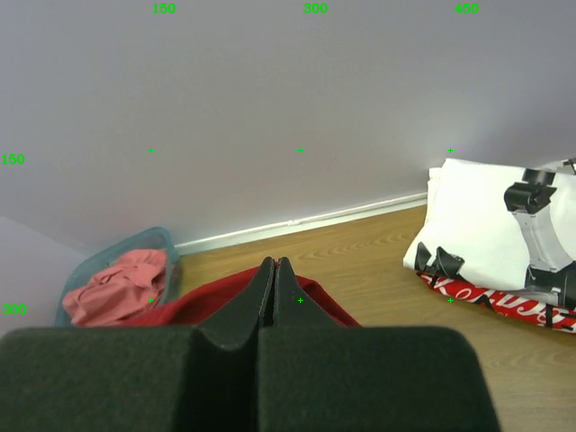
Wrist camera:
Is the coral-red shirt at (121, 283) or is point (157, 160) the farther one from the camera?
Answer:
the coral-red shirt at (121, 283)
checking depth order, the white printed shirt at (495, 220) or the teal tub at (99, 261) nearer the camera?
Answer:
the white printed shirt
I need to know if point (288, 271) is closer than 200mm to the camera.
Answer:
yes
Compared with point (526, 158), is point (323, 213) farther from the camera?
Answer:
yes
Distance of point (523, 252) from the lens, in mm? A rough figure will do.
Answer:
485mm
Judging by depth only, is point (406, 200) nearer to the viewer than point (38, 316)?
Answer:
yes
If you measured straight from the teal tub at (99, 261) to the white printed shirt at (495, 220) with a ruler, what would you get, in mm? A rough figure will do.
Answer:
929mm
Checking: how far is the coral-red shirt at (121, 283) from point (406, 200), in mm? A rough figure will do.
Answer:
677mm
